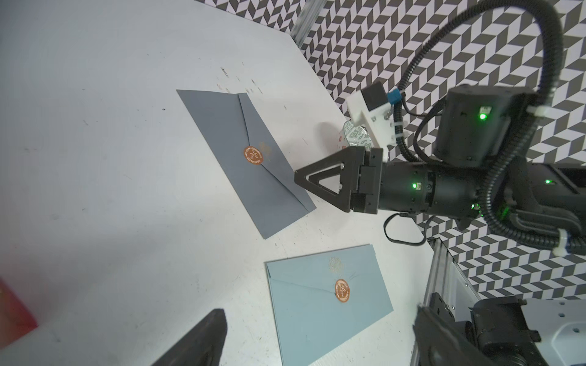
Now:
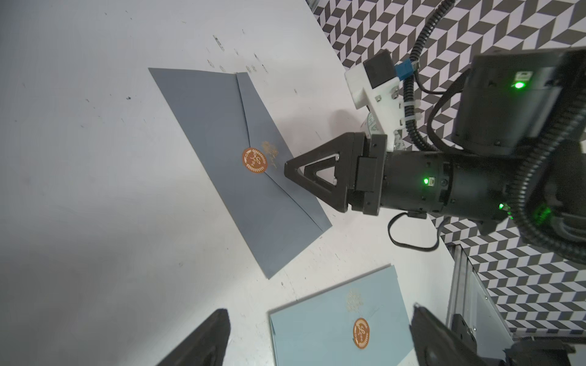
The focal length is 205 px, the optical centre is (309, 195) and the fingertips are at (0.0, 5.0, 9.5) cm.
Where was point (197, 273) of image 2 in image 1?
[212, 228]
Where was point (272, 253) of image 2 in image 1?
[267, 222]
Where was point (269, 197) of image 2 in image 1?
[265, 182]
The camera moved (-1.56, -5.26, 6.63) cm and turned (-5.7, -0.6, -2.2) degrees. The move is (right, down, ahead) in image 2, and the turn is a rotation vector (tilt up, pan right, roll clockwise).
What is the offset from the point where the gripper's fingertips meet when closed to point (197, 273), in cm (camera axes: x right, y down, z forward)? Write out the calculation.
Same point in image 1: (212, 228)
Lens distortion: small
Corrected for the turn = (212, 228) rotated by (5.7, 0.6, 2.2) degrees = (215, 204)
Shift in y = 204 − 273 = -69 px
Pixels from centre = 204 − 195 = 9 px
Depth = (focal length × move down − pixels from centre × move ahead) / shift = (205 × (-5.26) − 9 × 6.63) / (-69) = (-1078.3 − 59.67) / (-69) = -1137.97 / (-69) = 16.5 cm
Right of the camera ≈ -9.1 cm
Down from the camera ≈ 5.9 cm
Offset = (right, down, depth) − fingertips = (-9.1, 5.9, 16.5) − (0.0, 5.0, 9.5) = (-9.1, 0.9, 7.0) cm
If I closed now, would that point be between the fingertips? no
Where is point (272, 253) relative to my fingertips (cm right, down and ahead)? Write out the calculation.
Same point in image 1: (267, 222)
Lens distortion: small
Corrected for the turn = (267, 222) rotated by (5.7, 0.6, 2.2) degrees = (269, 200)
Shift in y = 200 − 253 = -53 px
Pixels from centre = 200 − 195 = 5 px
Depth = (focal length × move down − pixels from centre × move ahead) / shift = (205 × (-5.26) − 5 × 6.63) / (-53) = (-1078.3 − 33.15) / (-53) = -1111.45 / (-53) = 21.0 cm
Right of the camera ≈ -3.8 cm
Down from the camera ≈ 5.6 cm
Offset = (right, down, depth) − fingertips = (-3.8, 5.6, 21.0) − (0.0, 5.0, 9.5) = (-3.8, 0.6, 11.5) cm
If I closed now, would that point be between the fingertips? no
